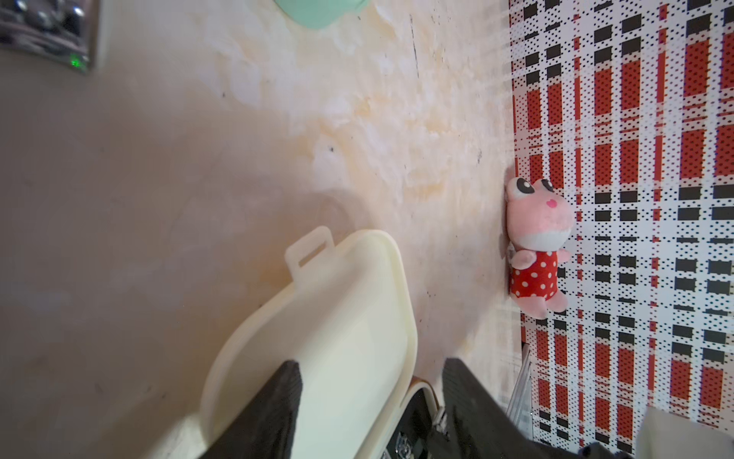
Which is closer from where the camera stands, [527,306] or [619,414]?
[527,306]

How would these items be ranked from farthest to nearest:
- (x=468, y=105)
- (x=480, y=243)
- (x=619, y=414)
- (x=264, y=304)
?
1. (x=619, y=414)
2. (x=480, y=243)
3. (x=468, y=105)
4. (x=264, y=304)

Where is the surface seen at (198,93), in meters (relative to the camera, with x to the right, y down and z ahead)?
(-0.060, -0.043, 0.090)

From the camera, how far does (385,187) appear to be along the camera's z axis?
0.172 metres

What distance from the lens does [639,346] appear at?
0.470 meters

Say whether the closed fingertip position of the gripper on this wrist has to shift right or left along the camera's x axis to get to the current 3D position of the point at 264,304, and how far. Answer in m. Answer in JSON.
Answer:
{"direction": "left", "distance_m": 0.045}

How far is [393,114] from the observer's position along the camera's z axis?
0.590 ft

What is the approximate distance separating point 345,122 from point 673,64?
555 mm

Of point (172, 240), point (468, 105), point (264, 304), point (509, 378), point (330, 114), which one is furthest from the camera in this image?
point (509, 378)

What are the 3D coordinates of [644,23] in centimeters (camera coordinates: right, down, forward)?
(42.2, -29.4, 39.6)

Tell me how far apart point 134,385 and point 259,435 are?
47 millimetres

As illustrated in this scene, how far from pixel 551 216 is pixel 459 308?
215mm

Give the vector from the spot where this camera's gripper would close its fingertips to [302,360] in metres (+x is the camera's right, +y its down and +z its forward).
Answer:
(-0.032, 0.007, 0.024)

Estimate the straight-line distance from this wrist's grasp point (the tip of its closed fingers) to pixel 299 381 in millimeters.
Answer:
27

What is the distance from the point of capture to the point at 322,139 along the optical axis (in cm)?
13.2

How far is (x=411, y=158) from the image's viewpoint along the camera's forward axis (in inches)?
7.74

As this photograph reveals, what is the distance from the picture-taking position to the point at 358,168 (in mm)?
152

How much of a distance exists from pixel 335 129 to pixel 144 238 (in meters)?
0.094

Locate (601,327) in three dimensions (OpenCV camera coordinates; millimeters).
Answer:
(449, 183, 501)

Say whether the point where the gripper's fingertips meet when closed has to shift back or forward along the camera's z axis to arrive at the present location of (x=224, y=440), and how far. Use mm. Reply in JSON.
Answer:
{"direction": "back", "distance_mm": 36}

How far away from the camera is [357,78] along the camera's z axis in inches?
5.94

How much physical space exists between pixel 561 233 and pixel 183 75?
44.7 cm

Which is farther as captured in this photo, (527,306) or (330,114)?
(527,306)

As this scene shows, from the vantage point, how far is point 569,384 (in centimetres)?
55.3

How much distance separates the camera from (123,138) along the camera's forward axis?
0.075 meters

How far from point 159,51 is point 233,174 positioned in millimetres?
40

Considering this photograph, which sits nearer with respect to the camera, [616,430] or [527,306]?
[527,306]
